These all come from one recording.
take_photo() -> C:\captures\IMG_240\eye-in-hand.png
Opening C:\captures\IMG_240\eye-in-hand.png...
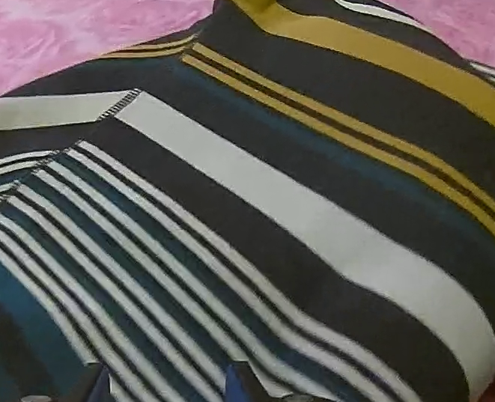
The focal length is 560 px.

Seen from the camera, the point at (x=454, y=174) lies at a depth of 19.6 centimeters.
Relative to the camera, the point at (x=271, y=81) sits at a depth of 24.7 centimeters.
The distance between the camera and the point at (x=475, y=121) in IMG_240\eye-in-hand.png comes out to 21.2 centimeters.
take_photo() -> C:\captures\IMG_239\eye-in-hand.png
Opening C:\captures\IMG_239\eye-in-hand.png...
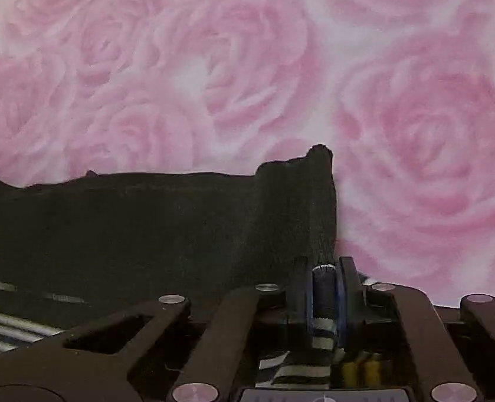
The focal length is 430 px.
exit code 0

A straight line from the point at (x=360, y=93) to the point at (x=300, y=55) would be 4.8 centimeters long.
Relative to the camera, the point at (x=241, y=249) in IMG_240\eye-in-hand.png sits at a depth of 18.6 centimeters.
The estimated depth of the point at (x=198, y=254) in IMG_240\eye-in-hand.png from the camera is 18.4 centimeters.
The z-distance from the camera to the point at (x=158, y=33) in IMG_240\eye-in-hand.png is 45.8 centimeters.
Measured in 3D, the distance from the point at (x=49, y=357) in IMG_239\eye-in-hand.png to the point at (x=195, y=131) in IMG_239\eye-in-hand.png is 21.0 centimeters.
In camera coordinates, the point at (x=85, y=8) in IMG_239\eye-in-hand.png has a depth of 33.2 centimeters.
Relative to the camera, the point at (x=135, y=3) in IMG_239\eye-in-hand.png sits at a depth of 31.8 centimeters.
